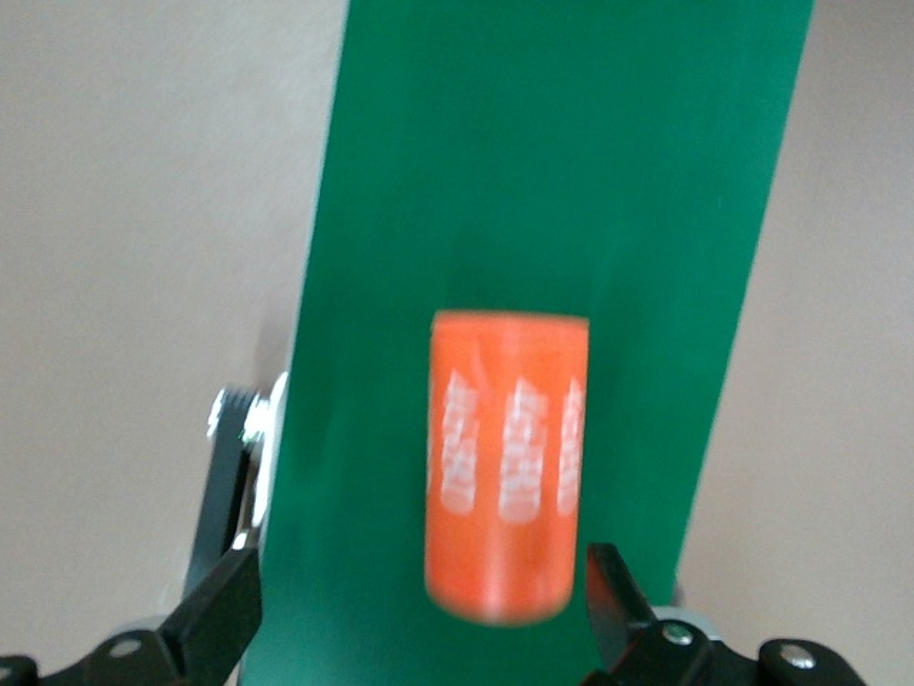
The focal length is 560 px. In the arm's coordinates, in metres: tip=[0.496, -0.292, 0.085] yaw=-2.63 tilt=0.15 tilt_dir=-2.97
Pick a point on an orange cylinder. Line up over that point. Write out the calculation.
Orange cylinder: pixel (509, 372)
Going straight down, the gripper lands at: (426, 557)
Error right in the image ≈ 0.022 m
Error up in the image ≈ 0.058 m
Image right, in the arm's axes = (cos(yaw), sin(yaw)) = (cos(-2.63), sin(-2.63)) = (-0.872, -0.490)
Image up, in the arm's axes = (-sin(yaw), cos(yaw)) = (0.490, -0.872)
Move = error right × image right + error up × image up = 0.022 × (-0.872, -0.490) + 0.058 × (0.490, -0.872) = (0.009, -0.061) m
Goal = tip + move = (0.496, -0.292) + (0.009, -0.061) = (0.505, -0.353) m
Length of the move = √(0.009² + (-0.061)²) = 0.062 m
Lined up before moving (within 0.02 m)? 0.062 ≥ 0.02, so no
